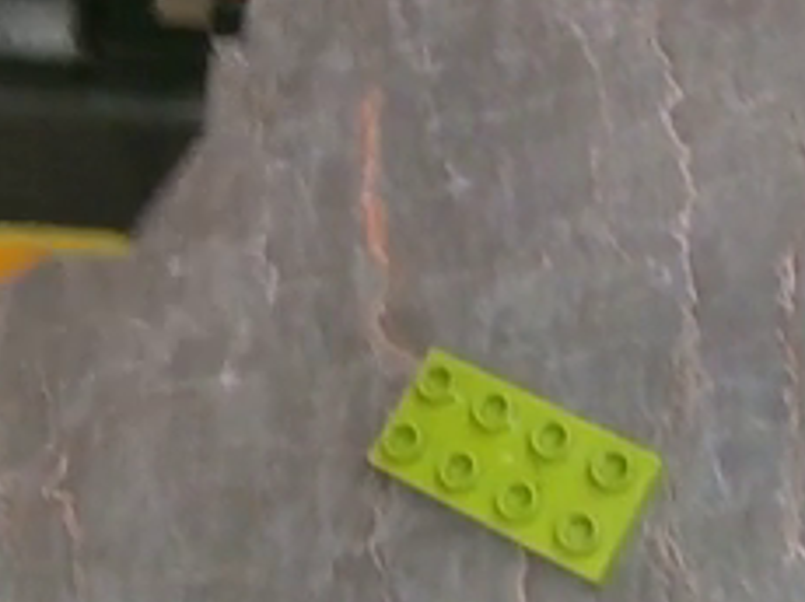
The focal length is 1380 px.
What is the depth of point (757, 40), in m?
0.365
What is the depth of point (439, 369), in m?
0.335
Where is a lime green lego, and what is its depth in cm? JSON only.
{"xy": [526, 470], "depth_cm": 31.9}
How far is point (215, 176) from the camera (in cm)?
39.0
